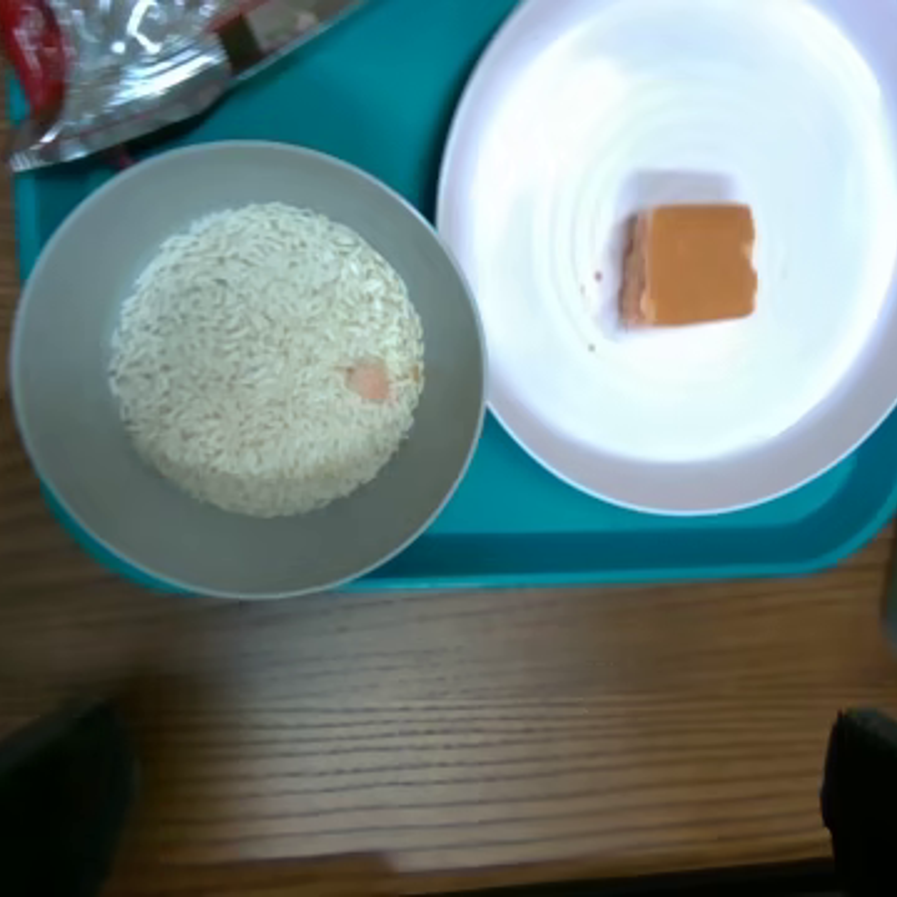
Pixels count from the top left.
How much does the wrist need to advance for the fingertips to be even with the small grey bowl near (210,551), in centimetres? 12.6
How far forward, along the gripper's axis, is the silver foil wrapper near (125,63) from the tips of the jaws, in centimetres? 15.4
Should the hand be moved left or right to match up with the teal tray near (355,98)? left
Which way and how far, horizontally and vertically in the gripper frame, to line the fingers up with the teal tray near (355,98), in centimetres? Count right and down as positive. -3.7, -6.1
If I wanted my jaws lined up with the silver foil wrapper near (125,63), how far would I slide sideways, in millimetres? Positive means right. -89
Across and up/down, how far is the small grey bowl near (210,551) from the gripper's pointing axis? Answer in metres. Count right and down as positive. -0.077, 0.057
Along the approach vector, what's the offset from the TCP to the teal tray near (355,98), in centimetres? 19.5
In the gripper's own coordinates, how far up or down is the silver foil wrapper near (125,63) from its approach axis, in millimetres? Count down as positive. -71
